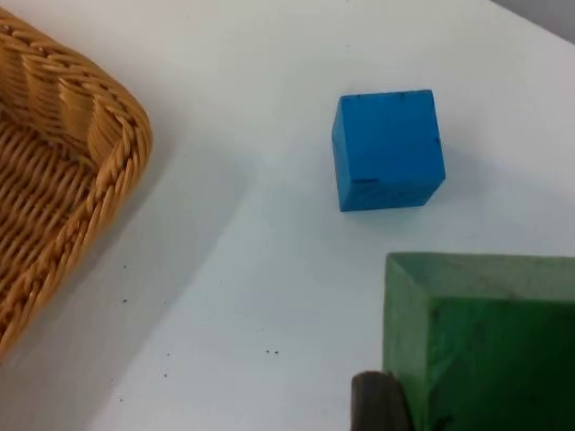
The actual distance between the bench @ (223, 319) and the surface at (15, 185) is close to 0.137 m.
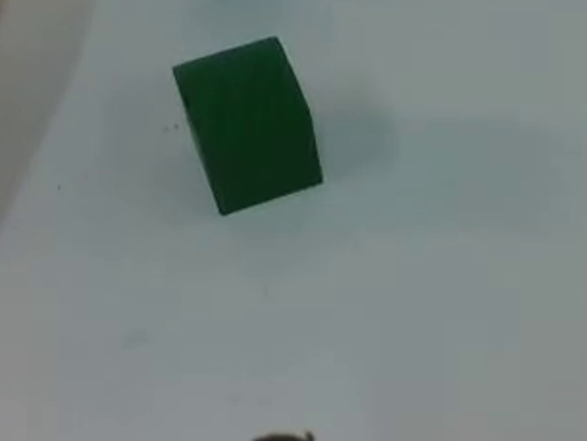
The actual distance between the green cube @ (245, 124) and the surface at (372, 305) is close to 0.092 m.
